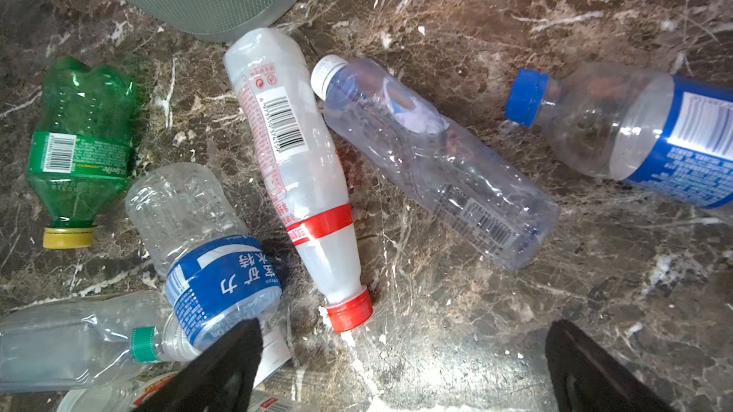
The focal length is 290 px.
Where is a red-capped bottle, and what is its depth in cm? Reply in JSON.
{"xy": [296, 172], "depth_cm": 18.8}
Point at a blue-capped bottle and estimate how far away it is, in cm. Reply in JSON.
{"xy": [661, 141], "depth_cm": 13.7}
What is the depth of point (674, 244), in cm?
17.7
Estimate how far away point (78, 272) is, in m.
0.299
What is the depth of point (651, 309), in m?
0.176
